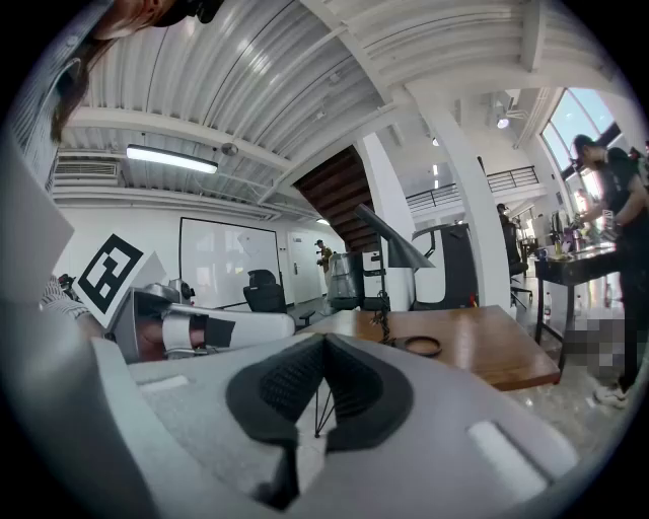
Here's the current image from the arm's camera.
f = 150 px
Determine whether the surface at 375,264 or the surface at 402,320 is closer to the camera.
=> The surface at 402,320.
The surface at 411,297 and the surface at 196,167: distance (metres)? Round it.
=> 3.4 metres.
Would you say the surface at 211,156 is behind the surface at 196,167, depth-wise, from the camera's view? Write 1 for yes and 0 for no.
=> 1
How far is the surface at 183,233 located from the surface at 211,156 (metres)? Round it.
=> 1.3 metres.
Report the depth value at the surface at 444,307. Report lengths in metres. Round it.
=> 1.3 metres.
